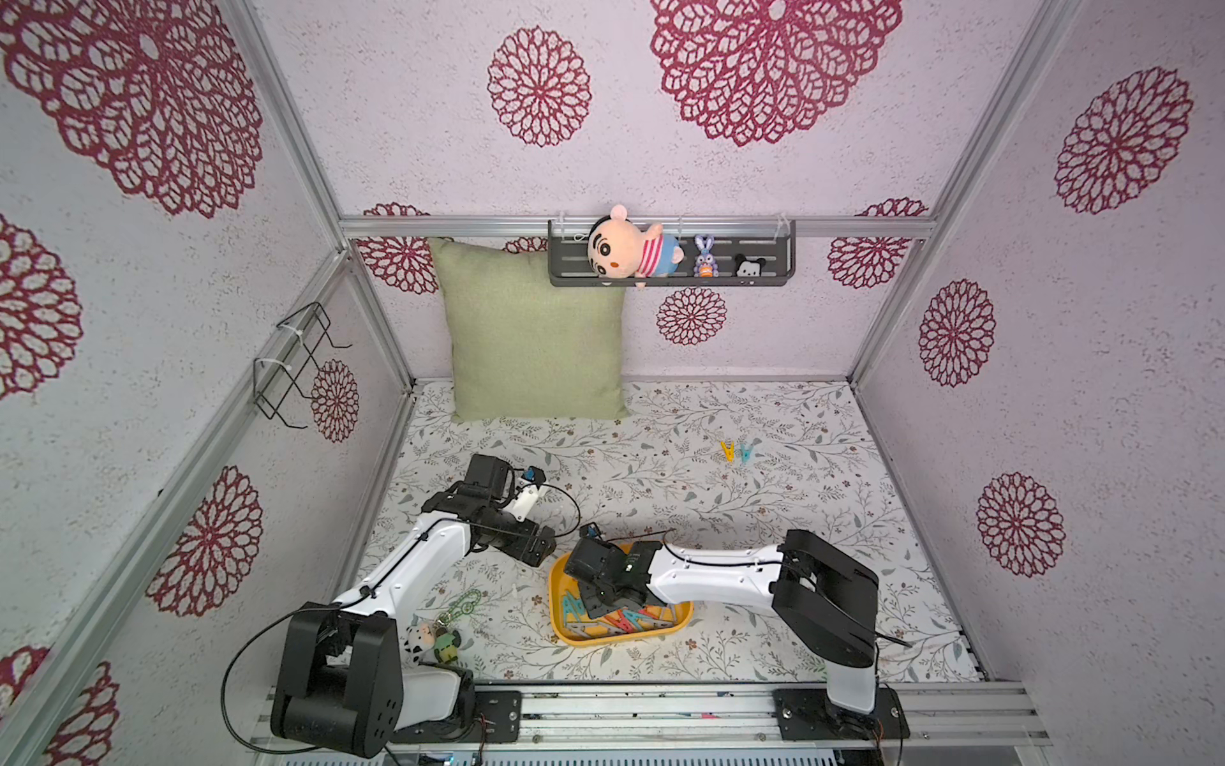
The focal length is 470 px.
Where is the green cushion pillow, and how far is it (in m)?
(567, 339), 1.001 m
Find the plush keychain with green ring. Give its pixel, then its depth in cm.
(435, 634), 82.4 cm
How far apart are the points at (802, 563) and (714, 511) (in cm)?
47.2
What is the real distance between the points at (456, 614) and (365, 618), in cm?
45.0
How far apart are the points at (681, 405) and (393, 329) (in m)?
0.729
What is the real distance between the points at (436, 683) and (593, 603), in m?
0.262
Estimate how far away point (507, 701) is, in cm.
76.9
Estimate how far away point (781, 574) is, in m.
0.497
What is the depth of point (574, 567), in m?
0.687
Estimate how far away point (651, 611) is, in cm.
85.8
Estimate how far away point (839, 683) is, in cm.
60.3
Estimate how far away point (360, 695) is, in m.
0.414
